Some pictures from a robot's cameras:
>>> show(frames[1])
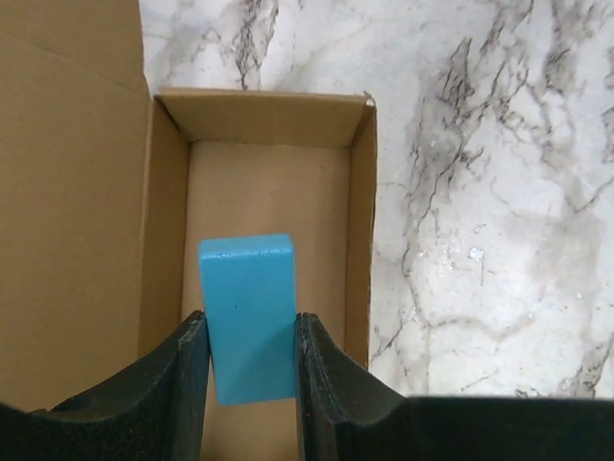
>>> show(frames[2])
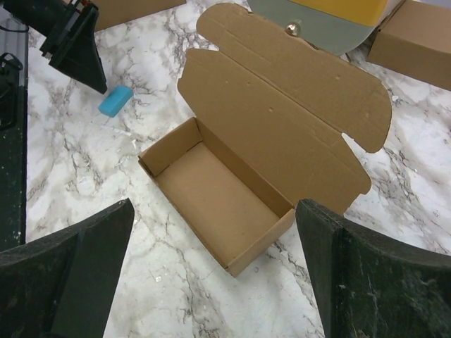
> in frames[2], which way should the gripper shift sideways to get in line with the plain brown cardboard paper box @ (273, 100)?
right
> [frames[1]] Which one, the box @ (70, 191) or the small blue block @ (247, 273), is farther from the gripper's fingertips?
the box
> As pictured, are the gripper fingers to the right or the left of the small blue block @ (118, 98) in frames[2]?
right
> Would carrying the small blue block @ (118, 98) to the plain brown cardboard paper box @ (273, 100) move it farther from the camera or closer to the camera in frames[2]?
closer
